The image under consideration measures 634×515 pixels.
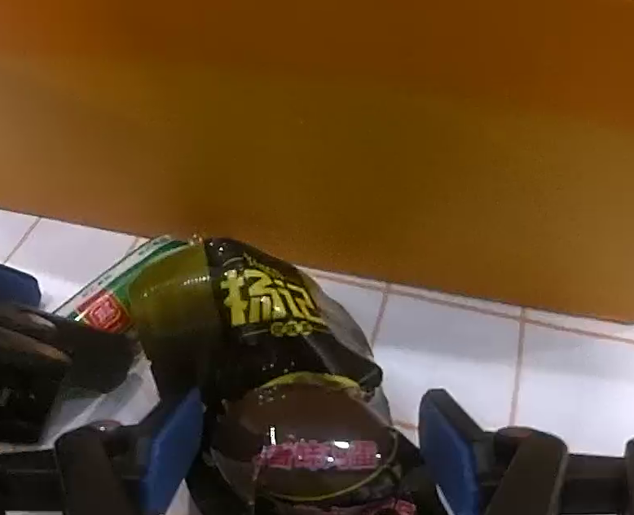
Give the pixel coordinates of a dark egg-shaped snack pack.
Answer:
[290, 399]

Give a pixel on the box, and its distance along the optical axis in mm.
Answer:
(323, 91), 154 mm

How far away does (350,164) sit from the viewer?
0.169 meters

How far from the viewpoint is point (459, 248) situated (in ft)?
0.603

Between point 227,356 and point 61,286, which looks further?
point 61,286

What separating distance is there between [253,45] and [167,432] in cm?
9.7

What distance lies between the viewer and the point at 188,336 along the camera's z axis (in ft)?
0.438

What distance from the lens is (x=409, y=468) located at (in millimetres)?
121

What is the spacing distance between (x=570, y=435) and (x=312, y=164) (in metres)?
0.111

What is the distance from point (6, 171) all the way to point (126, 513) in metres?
0.183

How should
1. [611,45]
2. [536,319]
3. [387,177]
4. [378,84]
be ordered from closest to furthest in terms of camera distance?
[611,45] → [378,84] → [387,177] → [536,319]

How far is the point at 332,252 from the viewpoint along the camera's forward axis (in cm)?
19.8

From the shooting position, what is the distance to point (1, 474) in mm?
81

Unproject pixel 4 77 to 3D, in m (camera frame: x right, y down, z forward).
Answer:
(-0.102, -0.059, 0.175)

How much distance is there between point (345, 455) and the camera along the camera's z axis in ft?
0.373

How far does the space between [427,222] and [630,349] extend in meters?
0.084

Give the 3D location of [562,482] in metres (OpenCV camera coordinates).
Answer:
(0.036, 0.033, 0.080)

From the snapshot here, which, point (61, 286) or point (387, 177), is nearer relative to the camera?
point (387, 177)

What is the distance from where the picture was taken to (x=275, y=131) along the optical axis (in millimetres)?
167
